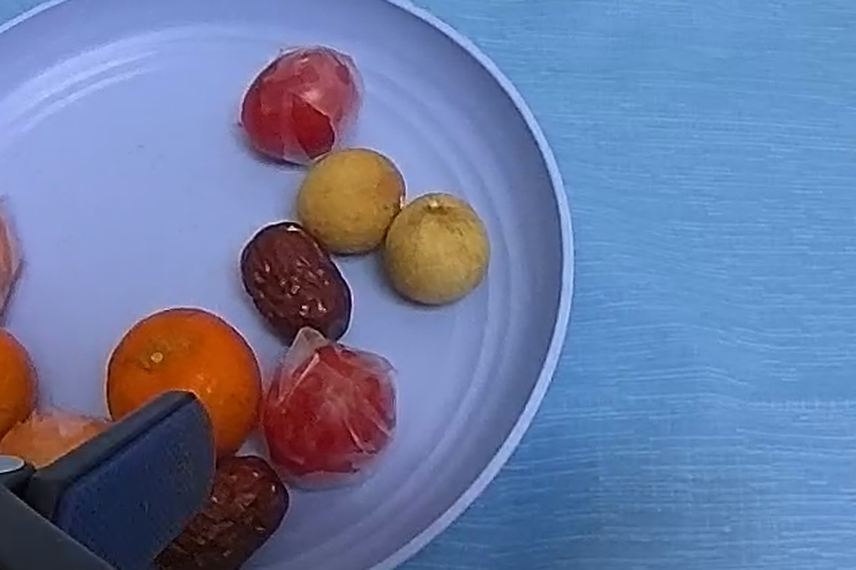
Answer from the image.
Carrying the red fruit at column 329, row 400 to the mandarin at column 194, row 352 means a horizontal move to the left in the frame.
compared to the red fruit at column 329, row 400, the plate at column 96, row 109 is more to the left in this shot.
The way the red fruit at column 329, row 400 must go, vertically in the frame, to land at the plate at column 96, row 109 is up.
